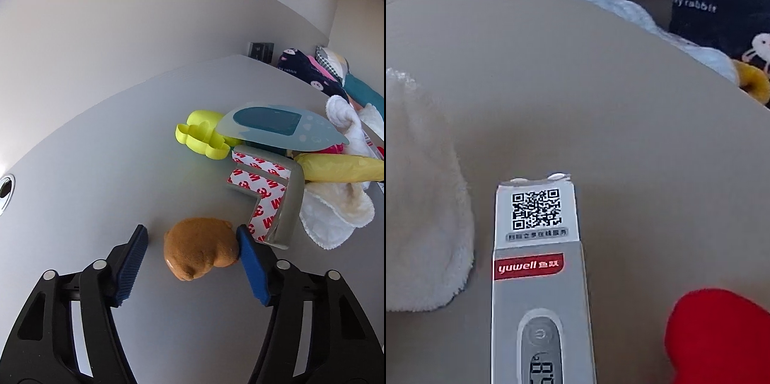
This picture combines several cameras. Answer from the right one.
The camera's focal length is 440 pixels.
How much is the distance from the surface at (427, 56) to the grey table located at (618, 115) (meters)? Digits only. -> 0.138
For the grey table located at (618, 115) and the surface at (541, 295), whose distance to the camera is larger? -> grey table located at (618, 115)
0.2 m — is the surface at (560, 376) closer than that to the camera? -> yes
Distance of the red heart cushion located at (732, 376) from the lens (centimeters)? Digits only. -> 10.7
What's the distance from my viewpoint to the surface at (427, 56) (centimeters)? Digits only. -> 27.0
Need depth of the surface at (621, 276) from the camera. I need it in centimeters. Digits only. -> 15.3
